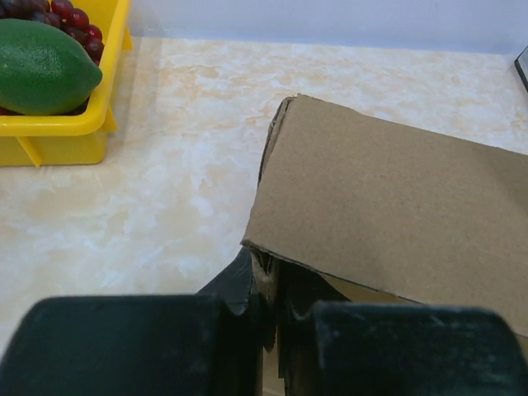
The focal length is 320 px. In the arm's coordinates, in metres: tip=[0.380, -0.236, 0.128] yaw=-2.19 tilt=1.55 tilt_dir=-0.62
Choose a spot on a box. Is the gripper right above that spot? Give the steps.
Box: at (61, 139)
Going straight down, the gripper lands at: (250, 320)
Gap right in the image ≈ -0.166 m
Gap up in the image ≈ 0.123 m
Image right, in the arm's axes = (cos(yaw), sin(yaw)) = (cos(-2.19), sin(-2.19)) = (-0.580, -0.814)
Image up, in the arm's axes = (-sin(yaw), cos(yaw)) = (0.814, -0.580)
Move = gap right × image right + gap up × image up = -0.166 × (-0.580, -0.814) + 0.123 × (0.814, -0.580) = (0.196, 0.064) m
Target = tip + move = (0.380, -0.236) + (0.196, 0.064) = (0.576, -0.172) m
Distance to move = √(0.196² + 0.064²) = 0.206 m
Lined up (within 0.02 m)? 0.206 ≥ 0.02, so no
